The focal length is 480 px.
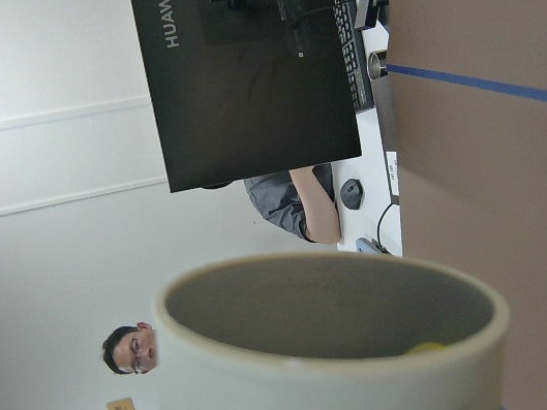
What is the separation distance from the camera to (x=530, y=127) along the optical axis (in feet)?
1.454

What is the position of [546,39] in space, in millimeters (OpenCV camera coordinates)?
(234, -142, 402)

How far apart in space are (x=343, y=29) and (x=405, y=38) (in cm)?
32.3

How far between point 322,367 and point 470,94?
1.654 ft

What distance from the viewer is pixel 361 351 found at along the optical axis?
155 millimetres

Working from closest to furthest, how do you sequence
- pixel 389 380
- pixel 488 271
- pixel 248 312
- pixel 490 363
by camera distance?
pixel 389 380
pixel 490 363
pixel 248 312
pixel 488 271

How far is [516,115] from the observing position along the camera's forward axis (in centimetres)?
45.8

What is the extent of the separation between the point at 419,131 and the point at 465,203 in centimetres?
13.2

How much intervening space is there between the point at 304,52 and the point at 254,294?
2.402ft

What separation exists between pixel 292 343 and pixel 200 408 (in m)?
0.054

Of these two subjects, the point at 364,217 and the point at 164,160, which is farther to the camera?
the point at 364,217

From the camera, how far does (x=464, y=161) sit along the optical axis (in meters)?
0.563

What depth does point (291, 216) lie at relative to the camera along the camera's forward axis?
1597 mm

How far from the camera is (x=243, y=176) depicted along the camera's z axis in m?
0.799

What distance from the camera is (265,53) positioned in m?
0.804

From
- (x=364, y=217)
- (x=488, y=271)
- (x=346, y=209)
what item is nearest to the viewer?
(x=488, y=271)

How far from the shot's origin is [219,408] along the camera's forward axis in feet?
0.339

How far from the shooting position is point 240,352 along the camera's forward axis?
4.09 inches

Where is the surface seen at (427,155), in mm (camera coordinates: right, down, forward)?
(211, -68, 651)

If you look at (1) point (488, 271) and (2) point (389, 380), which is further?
(1) point (488, 271)

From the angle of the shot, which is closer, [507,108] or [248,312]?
[248,312]

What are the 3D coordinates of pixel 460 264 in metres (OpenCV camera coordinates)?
(0.246, 0.079, 0.625)

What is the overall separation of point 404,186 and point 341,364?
679mm
